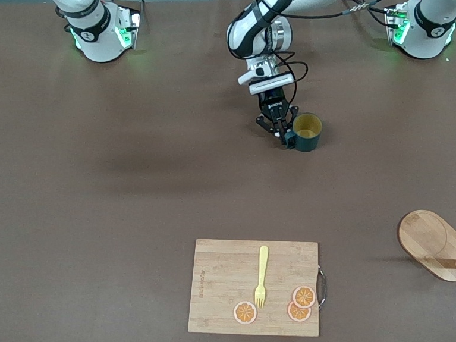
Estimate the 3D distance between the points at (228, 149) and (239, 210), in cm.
19.3
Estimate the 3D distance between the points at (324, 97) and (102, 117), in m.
0.695
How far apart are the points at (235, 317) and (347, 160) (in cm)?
54.3
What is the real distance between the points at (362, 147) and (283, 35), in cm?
40.2
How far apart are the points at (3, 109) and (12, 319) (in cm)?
64.4
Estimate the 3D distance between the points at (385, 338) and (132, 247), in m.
0.705
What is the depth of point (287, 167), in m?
1.150
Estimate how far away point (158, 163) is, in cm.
116.5
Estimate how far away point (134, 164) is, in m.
1.164
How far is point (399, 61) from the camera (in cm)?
127.6
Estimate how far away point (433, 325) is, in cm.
98.7
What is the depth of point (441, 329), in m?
0.984
